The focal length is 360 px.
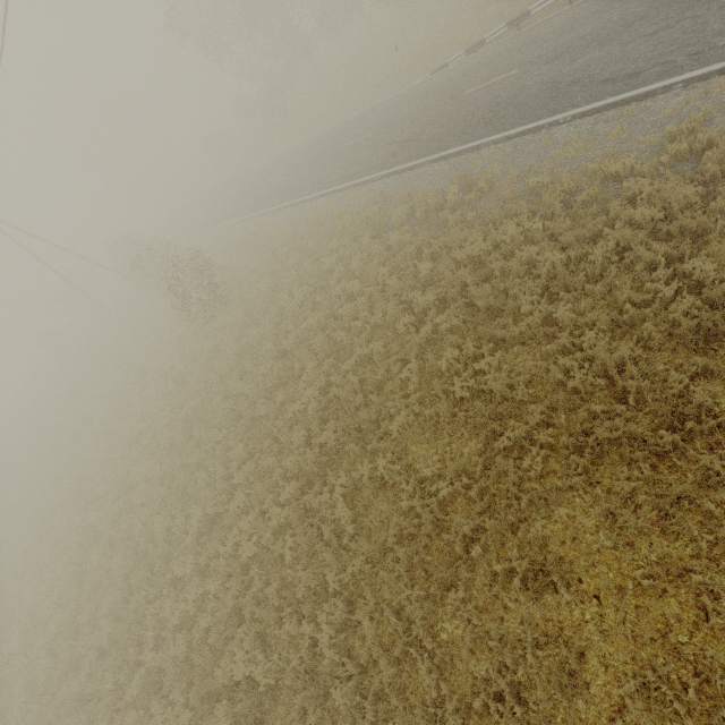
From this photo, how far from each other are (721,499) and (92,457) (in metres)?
21.9

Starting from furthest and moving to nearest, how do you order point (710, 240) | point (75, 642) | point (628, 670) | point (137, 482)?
point (137, 482) → point (75, 642) → point (710, 240) → point (628, 670)

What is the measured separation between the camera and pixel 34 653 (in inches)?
470

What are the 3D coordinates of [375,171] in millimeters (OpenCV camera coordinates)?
(577, -8450, 16047)

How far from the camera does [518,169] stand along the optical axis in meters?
10.8

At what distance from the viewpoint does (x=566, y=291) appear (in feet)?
26.2

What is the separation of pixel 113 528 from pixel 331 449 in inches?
397

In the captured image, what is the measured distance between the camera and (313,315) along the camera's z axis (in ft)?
40.4

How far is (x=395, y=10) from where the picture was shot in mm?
29531

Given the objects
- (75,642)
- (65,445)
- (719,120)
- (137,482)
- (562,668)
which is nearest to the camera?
(562,668)

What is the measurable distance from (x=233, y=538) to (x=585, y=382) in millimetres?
8801

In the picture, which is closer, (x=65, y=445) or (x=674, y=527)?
(x=674, y=527)

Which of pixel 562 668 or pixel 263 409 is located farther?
pixel 263 409

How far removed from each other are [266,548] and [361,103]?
25.4 m

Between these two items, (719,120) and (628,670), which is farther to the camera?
(719,120)

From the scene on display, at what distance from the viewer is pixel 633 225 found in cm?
771

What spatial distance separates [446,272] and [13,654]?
1955 centimetres

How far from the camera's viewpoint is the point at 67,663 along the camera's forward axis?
10609mm

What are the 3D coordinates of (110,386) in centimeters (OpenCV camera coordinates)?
(-1471, 142, 2116)

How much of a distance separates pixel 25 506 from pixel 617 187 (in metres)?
28.5

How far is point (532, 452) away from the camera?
251 inches

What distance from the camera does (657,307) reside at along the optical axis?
668 centimetres

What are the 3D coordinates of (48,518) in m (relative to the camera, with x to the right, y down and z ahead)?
(-13.72, 6.80, 15.82)
